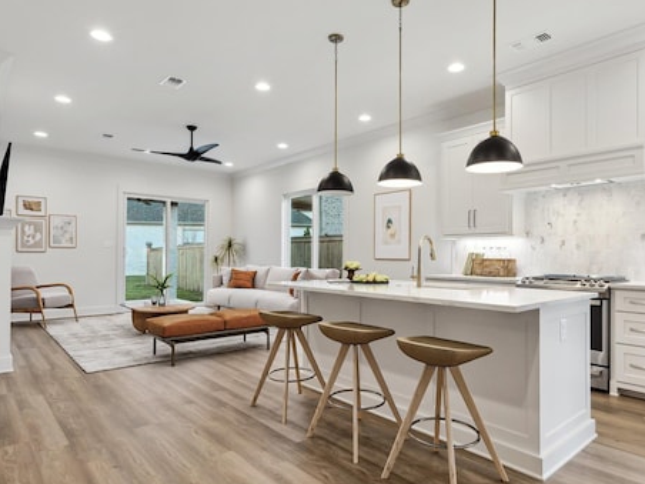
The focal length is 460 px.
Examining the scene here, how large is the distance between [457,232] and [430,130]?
146 cm

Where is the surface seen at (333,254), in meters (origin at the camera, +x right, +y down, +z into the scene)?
(0.19, 0.22, 7.60)

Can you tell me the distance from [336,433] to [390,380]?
0.54 metres

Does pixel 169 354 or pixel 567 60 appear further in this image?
pixel 169 354

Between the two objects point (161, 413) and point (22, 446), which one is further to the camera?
point (161, 413)

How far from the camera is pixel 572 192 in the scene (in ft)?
14.5

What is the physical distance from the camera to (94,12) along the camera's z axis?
350 cm

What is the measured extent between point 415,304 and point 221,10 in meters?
2.55

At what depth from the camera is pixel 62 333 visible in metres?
6.31

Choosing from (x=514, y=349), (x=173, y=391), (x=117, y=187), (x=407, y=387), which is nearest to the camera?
(x=514, y=349)

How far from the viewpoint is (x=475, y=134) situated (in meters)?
4.96

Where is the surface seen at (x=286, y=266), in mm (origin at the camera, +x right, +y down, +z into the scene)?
(-659, 455, 8481)

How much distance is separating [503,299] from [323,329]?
41.7 inches

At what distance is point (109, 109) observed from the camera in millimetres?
5794

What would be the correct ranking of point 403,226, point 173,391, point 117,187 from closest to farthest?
point 173,391 → point 403,226 → point 117,187

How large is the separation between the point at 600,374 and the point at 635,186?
169cm

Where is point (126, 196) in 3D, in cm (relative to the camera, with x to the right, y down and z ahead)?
(-361, -84, 864)

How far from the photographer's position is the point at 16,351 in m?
5.18

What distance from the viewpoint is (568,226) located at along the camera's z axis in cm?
444

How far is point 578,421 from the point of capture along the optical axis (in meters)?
2.63

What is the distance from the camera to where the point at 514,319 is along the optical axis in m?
2.44

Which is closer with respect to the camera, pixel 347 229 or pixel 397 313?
pixel 397 313

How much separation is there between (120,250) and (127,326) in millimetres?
2089
